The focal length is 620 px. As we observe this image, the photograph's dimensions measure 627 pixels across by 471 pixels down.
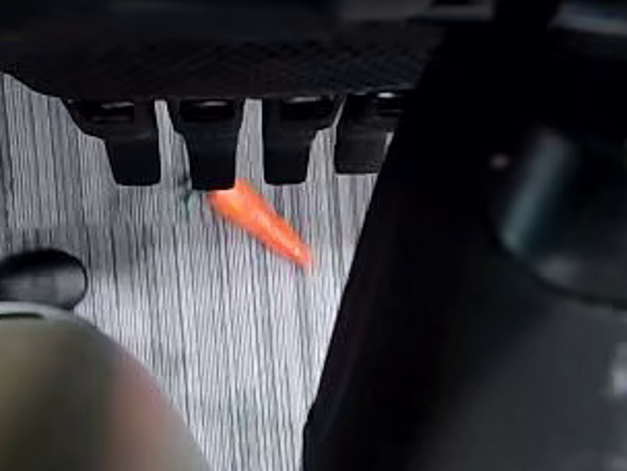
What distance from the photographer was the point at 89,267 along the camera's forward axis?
609mm

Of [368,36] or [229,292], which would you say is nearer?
[368,36]

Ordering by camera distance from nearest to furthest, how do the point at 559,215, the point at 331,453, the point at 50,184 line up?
the point at 559,215 → the point at 331,453 → the point at 50,184

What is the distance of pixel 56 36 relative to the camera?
6.0cm

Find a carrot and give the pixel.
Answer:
(262, 222)

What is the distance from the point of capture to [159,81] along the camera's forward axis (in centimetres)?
7.4

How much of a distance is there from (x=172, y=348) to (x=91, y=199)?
6.80 inches

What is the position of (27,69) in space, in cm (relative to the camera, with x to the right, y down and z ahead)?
(-3.3, -1.9, 7.2)

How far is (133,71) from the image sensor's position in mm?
70

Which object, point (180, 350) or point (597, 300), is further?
point (180, 350)

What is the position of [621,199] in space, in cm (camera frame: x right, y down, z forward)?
(2.0, -0.2, 4.3)

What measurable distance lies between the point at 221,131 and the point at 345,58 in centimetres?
10.2

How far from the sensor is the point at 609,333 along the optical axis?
4.6 cm

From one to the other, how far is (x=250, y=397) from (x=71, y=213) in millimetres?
270

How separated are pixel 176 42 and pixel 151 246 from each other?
59.7cm

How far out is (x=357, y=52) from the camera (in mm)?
63

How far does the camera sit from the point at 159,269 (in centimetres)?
63.7

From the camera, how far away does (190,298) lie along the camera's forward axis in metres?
0.648
